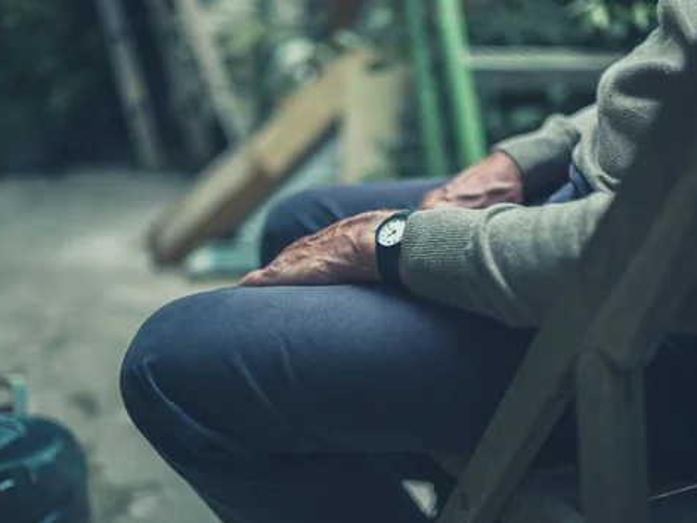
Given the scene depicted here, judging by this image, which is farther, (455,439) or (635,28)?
(635,28)

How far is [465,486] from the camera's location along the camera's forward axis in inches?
39.0

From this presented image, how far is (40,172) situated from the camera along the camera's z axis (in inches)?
184

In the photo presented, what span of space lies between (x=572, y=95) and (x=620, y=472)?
1884 mm

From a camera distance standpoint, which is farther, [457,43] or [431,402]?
[457,43]

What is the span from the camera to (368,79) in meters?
2.96

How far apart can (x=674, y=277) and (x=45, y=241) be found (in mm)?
3090

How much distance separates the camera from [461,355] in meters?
0.97

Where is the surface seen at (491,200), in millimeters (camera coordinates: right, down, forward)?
(215, -92, 1431)

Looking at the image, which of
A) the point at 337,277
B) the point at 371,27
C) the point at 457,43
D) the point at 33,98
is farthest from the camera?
the point at 33,98

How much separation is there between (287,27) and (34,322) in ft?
5.64

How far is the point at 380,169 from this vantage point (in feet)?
9.21

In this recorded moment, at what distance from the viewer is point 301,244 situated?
1.20 m

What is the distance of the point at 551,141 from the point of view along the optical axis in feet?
4.64

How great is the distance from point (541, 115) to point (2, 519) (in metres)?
1.78

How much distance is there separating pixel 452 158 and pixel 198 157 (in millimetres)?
2136

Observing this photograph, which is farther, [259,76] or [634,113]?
[259,76]

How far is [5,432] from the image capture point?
4.80ft

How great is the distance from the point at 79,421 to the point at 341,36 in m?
1.62

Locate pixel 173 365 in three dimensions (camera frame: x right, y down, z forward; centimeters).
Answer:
(-19, 11, 102)

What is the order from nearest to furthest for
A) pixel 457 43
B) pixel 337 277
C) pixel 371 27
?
1. pixel 337 277
2. pixel 457 43
3. pixel 371 27

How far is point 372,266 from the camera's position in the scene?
106cm

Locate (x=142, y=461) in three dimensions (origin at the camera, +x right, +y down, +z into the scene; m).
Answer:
(-0.42, 0.41, 1.94)
